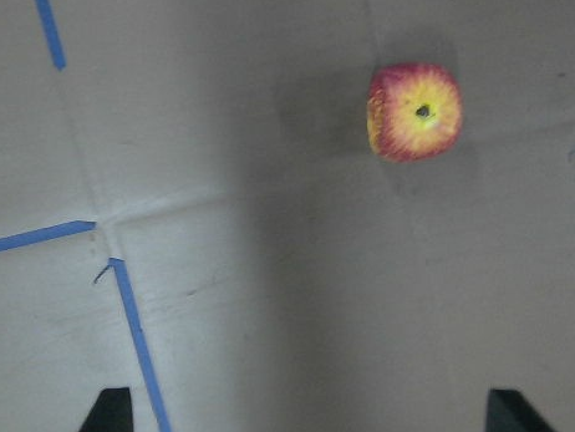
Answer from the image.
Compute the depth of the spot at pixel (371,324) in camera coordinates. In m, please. It's roughly 0.476 metres from the lens.
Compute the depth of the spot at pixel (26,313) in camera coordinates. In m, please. It's roughly 0.452 metres from the lens.
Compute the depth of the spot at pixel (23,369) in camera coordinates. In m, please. It's roughly 0.458 metres from the lens.
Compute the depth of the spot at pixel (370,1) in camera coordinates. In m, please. It's roughly 0.440 metres from the lens.
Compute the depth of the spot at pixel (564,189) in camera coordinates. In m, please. It's roughly 0.474 metres from the lens.
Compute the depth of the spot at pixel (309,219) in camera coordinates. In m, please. It's roughly 0.460 metres from the lens.
